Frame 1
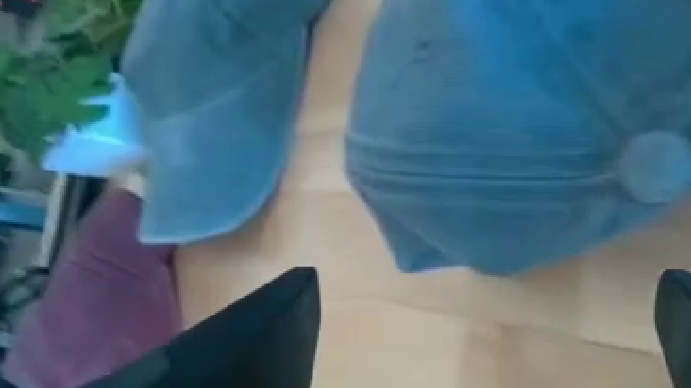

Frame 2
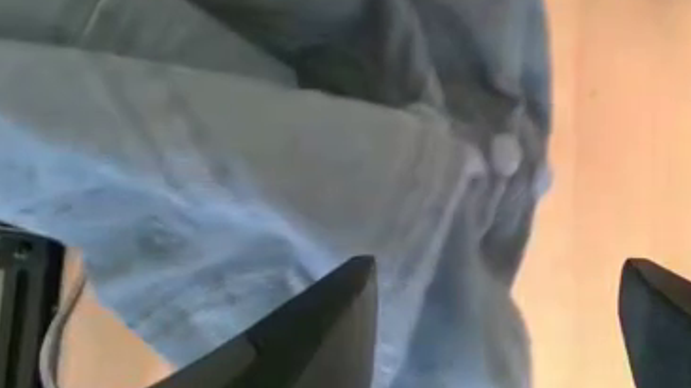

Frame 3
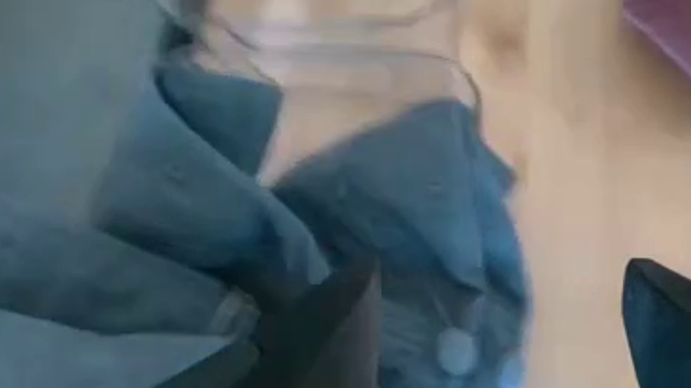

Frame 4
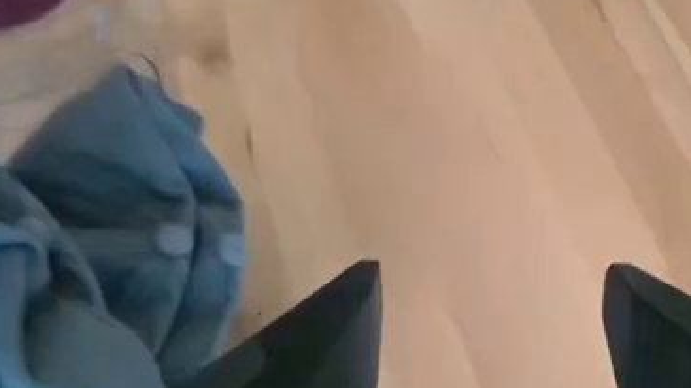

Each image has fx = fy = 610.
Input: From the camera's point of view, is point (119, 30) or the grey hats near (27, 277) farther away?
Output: point (119, 30)
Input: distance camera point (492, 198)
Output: approximately 41.0 centimetres
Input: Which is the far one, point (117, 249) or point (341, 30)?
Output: point (341, 30)
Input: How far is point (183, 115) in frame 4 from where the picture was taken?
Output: approximately 34.8 centimetres
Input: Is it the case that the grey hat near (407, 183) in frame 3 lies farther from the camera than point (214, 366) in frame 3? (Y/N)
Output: Y
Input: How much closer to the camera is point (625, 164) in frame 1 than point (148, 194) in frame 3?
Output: 4.9 centimetres
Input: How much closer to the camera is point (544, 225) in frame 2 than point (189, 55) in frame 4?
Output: 16.6 centimetres
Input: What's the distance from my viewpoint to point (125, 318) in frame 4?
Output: approximately 29.1 centimetres
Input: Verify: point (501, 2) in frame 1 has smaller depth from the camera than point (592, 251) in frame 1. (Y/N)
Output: Y
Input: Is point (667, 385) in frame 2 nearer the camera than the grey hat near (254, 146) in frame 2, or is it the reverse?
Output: point (667, 385) in frame 2
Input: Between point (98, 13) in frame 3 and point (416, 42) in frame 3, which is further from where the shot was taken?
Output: point (98, 13) in frame 3
